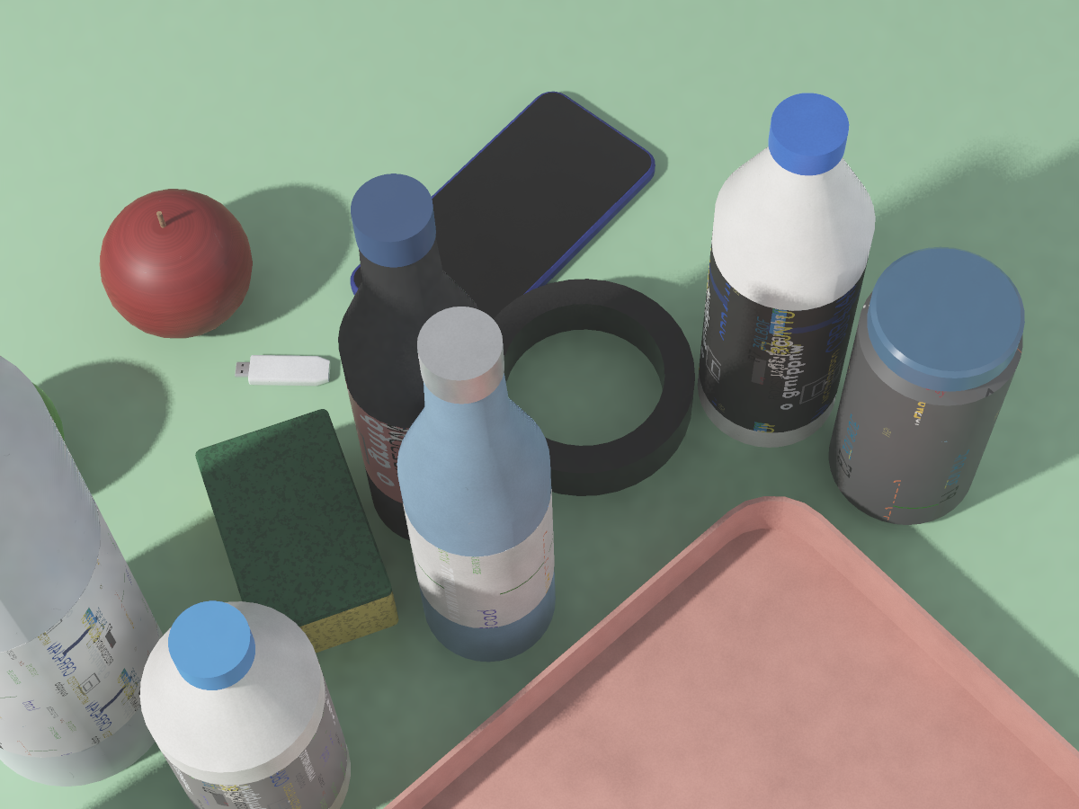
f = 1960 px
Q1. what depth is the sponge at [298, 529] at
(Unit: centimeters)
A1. About 86.3 cm.

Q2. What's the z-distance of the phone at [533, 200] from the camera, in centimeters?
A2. About 98.3 cm.

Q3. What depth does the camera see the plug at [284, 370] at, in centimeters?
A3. About 94.1 cm.

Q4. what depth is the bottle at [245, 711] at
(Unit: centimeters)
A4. About 73.0 cm.

